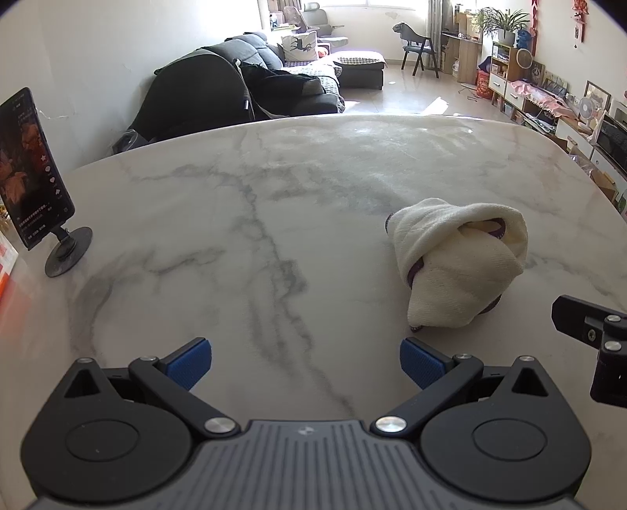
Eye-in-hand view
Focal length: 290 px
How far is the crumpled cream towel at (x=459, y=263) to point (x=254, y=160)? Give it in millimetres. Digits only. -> 279
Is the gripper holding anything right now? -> No, its jaws are open with nothing between them.
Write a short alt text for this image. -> A robot gripper reaches over a marble-patterned table in a bright living room, with a cream cloth and a phone on a stand nearby.
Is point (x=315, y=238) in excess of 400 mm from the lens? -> No
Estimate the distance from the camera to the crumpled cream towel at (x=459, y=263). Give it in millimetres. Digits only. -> 150
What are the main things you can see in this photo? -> A marble-patterned table with a bundled cloth and a phone on a stand, a black robot gripper, and a living room with a sofa, chairs and a plant behind.
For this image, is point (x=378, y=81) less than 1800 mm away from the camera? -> No
